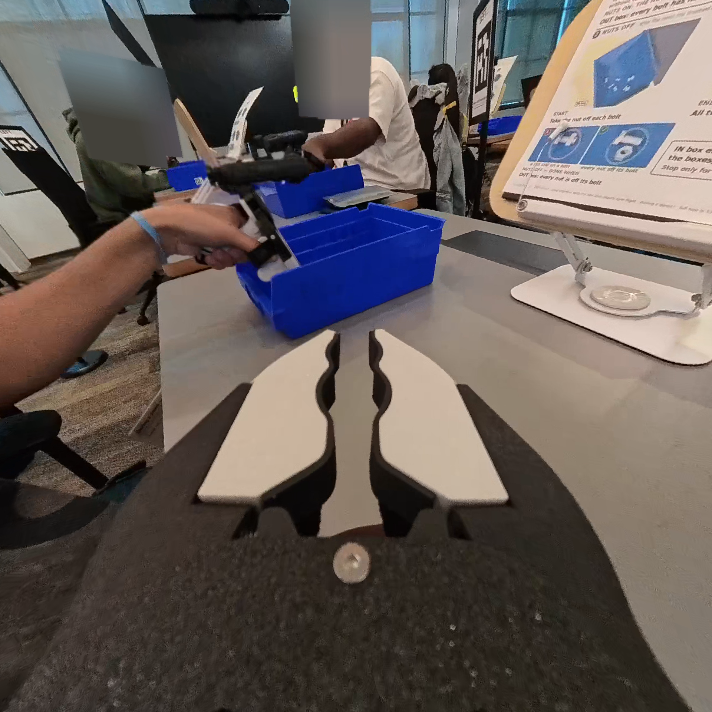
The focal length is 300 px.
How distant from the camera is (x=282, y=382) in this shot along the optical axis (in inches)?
3.74

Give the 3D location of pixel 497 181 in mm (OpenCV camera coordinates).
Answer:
(190, -234, 402)

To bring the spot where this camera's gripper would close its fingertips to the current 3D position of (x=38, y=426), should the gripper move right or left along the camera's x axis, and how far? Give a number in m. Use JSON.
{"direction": "left", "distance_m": 0.398}

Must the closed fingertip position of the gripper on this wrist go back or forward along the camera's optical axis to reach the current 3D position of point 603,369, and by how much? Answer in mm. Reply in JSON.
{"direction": "forward", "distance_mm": 172}

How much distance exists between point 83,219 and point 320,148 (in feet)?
5.92

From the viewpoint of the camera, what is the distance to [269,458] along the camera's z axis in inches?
2.79

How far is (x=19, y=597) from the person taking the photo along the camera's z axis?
226 millimetres

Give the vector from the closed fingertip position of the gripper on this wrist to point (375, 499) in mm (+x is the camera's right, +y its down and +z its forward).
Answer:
(16, 123, 93)

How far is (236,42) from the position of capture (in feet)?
9.53

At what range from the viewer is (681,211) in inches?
10.10

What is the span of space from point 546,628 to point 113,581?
0.224 ft

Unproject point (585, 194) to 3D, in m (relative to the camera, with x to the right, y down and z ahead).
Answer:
(0.242, -0.170, 0.315)

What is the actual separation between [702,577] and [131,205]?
250.0cm

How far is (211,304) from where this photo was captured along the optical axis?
55.6 cm

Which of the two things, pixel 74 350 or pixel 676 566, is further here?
pixel 74 350

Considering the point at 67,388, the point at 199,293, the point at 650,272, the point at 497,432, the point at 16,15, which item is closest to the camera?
the point at 497,432

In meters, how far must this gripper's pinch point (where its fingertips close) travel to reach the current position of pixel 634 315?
0.41

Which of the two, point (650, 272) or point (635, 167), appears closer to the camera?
point (635, 167)

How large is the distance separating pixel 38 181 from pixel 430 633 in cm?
259.7

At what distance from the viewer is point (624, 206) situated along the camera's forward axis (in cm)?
28.7

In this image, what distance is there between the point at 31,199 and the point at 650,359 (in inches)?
224.90

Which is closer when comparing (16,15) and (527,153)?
(527,153)

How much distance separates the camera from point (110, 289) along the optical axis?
355 millimetres

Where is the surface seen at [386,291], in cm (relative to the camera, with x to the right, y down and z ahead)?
(4.8, -10.2, 47.1)

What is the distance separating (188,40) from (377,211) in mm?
3741

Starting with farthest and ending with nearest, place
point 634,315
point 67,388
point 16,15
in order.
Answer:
point 16,15
point 67,388
point 634,315

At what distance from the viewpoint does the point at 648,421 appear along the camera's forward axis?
0.859ft
